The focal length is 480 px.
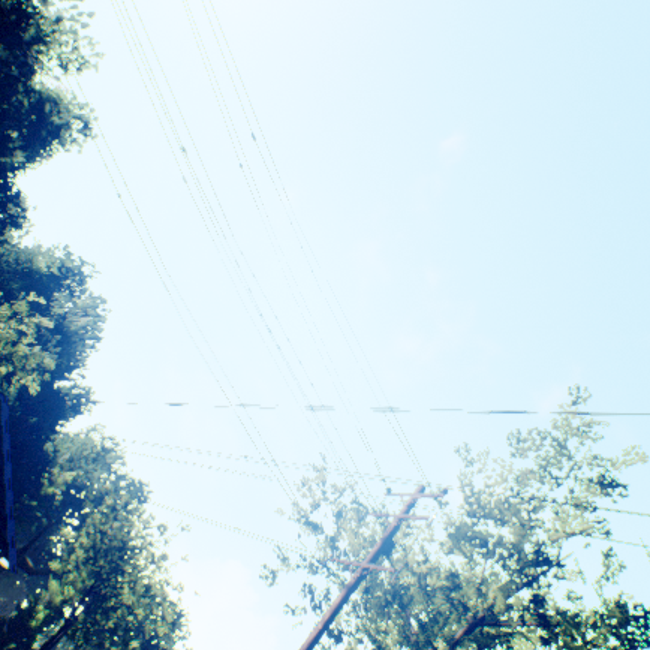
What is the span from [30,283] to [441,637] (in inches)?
2860

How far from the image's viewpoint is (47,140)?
5417 cm

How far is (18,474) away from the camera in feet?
195

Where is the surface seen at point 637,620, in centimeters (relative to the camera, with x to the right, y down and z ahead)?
(1051, 994, 1672)

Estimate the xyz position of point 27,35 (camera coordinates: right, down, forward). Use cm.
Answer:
(-2881, -2810, 4488)

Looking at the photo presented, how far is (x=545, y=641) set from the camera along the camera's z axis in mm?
15940

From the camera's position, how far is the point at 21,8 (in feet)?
141

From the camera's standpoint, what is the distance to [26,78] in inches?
2159

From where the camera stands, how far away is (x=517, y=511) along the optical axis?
17371 millimetres

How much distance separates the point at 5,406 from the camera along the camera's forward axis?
55.7ft

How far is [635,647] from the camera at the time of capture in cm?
1741

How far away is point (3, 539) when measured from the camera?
17053mm

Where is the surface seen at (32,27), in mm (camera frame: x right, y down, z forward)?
(-29812, -30284, 47138)

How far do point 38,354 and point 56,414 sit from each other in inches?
814
